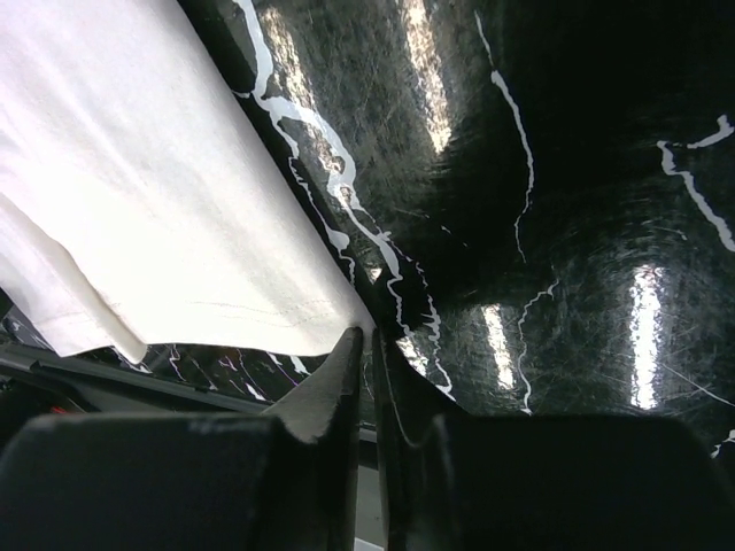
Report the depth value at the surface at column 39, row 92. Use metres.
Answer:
0.131m
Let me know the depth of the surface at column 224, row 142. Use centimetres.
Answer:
11.3cm
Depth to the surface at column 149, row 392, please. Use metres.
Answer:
0.329m
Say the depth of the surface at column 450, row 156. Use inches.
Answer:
3.8in
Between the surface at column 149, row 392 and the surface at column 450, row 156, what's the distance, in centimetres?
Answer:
31.4cm
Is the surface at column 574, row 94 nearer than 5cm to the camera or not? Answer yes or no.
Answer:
No
